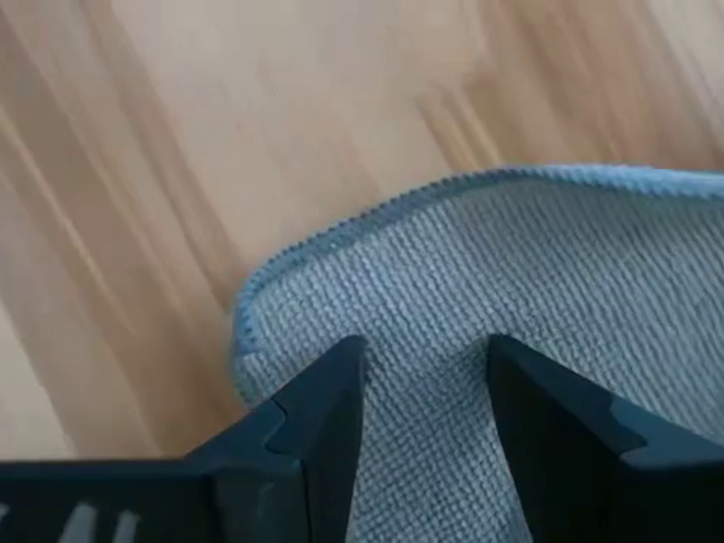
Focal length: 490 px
Would you need to slide right to line up with the light blue towel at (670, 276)?
A. No
B. Yes

B. Yes

In the wrist-mounted camera's frame, is an up or a down shift needed to point at the light blue towel?
A. down
B. up

B. up

